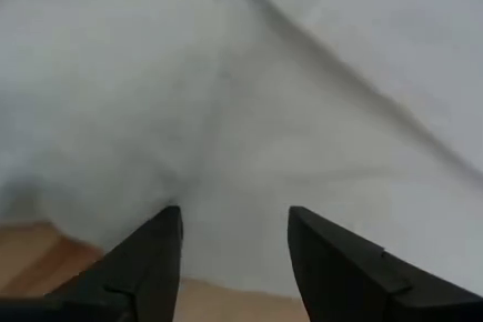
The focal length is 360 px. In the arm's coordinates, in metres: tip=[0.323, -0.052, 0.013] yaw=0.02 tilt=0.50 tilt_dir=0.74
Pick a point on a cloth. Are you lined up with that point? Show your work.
Cloth: pixel (86, 89)
Where the gripper would land: (221, 214)
Error right in the image ~ -0.043 m
Error up in the image ~ 0.039 m
Image right, in the arm's axes = (cos(yaw), sin(yaw)) = (cos(0.02), sin(0.02)) = (1.000, 0.020)
Image up, in the arm's axes = (-sin(yaw), cos(yaw)) = (-0.020, 1.000)
Move = error right * image right + error up * image up = -0.043 * (1.000, 0.020) + 0.039 * (-0.020, 1.000) = (-0.044, 0.038) m
New position = tip + move = (0.323, -0.052) + (-0.044, 0.038) = (0.279, -0.014) m
Distance to move = sqrt((-0.044)**2 + 0.038**2) = 0.058 m
Lined up (within 0.02 m)? 0.058 >= 0.02, so no
